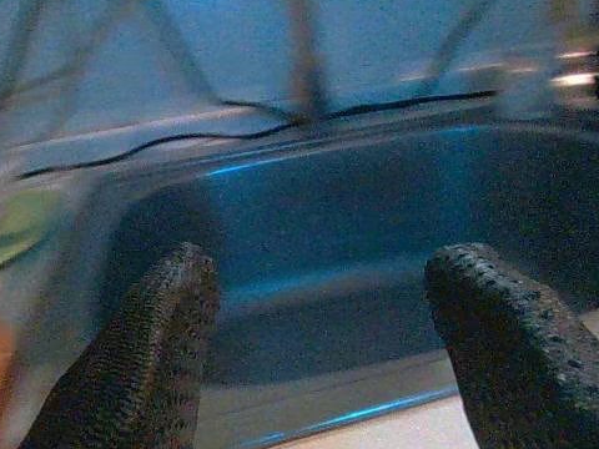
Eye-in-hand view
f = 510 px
<question>How far does the camera sit from the surface at (x=112, y=418)? In inches, please. Number only.</question>
<answer>2.4</answer>
<question>How do the surface at (x=419, y=393) and the surface at (x=307, y=162) compare, which is closer to the camera?</question>
<answer>surface at (x=419, y=393)</answer>
<question>For the surface at (x=0, y=448) and the surface at (x=77, y=119), whose distance to the camera is larger?</question>
<answer>surface at (x=77, y=119)</answer>
<question>is the camera less than 3.5 inches away from the surface at (x=412, y=422)</question>
<answer>No</answer>
<question>If I drew a straight line from the surface at (x=0, y=448) to the surface at (x=307, y=162), how long would it be? In inches, please. Number only.</question>
<answer>16.1</answer>
<question>Checking: how far is the surface at (x=419, y=393) from the surface at (x=266, y=140)? In inches, please. Number only.</question>
<answer>17.1</answer>
<question>Camera-to-surface at (x=266, y=140) range? In inches, please. Number only.</question>
<answer>23.4</answer>
